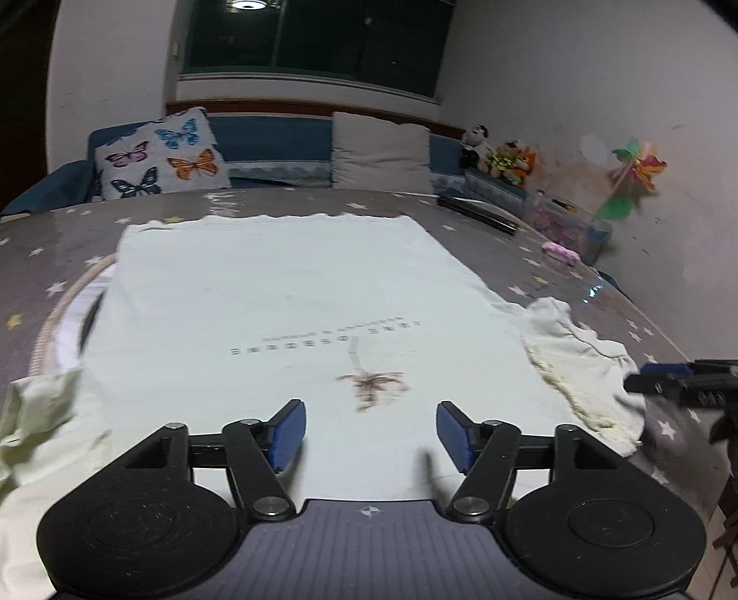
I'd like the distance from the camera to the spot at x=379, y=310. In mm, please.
Roughly 295 mm.
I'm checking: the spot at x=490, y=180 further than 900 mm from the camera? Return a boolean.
True
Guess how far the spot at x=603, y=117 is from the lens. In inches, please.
48.7 in or so.
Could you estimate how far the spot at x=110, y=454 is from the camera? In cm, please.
I'd estimate 13.8 cm.
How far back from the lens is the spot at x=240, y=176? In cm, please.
It's roughly 160.5 cm from the lens.
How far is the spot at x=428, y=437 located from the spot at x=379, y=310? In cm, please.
It comes to 13.1 cm.
